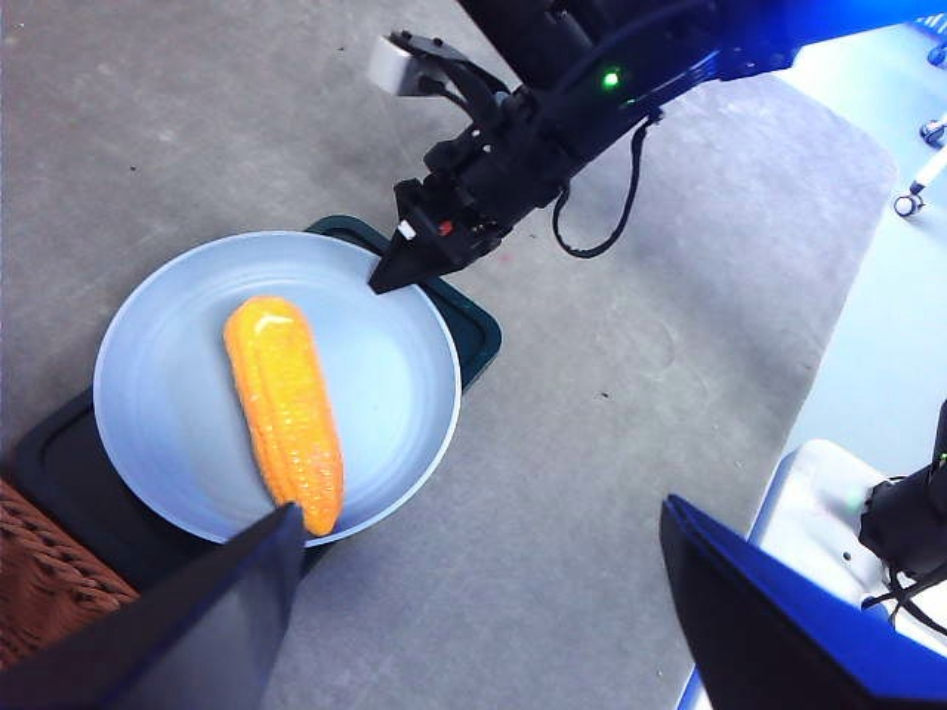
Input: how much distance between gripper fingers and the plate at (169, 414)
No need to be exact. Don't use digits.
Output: Three hundred twenty-four millimetres.
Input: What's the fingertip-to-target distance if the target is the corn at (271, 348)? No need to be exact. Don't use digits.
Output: Three hundred two millimetres.
